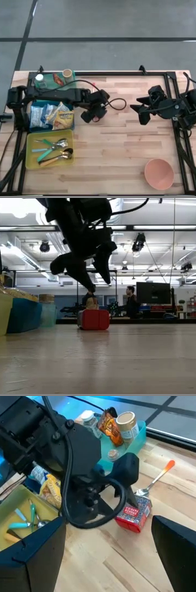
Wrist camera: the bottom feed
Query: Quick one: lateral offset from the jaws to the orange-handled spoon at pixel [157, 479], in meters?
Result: Right 0.165 m
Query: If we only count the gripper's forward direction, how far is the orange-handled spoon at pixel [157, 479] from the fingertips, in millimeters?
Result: 405 mm
